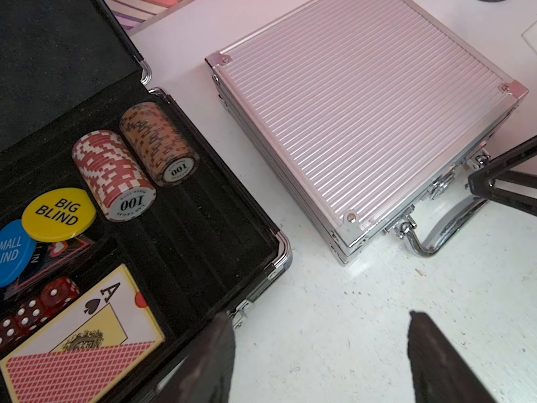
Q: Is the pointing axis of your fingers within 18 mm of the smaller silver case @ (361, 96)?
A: No
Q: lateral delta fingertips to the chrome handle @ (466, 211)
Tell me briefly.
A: Just about 135 mm to the right.
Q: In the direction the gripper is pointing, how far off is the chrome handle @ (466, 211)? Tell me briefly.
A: About 174 mm along the axis.
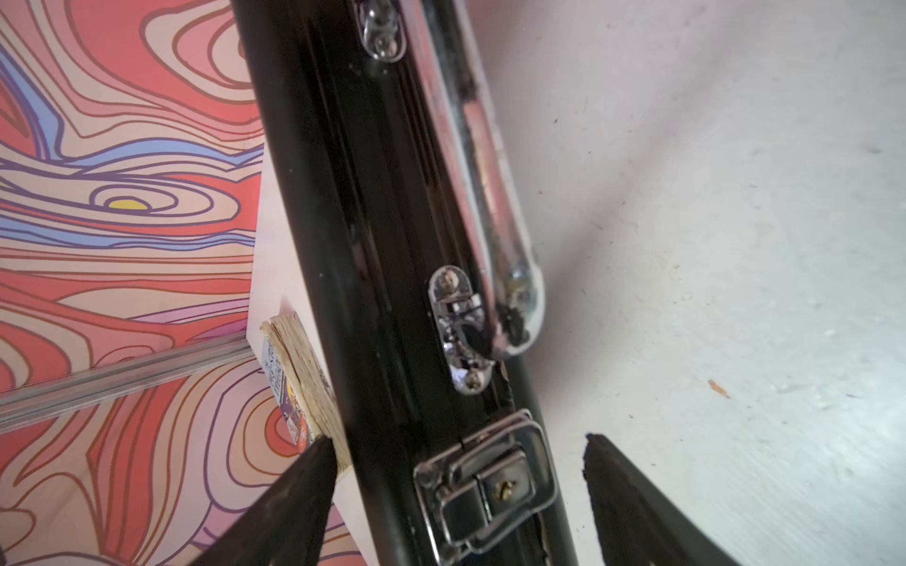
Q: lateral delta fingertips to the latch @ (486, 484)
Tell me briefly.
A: Just about 9 mm to the right.
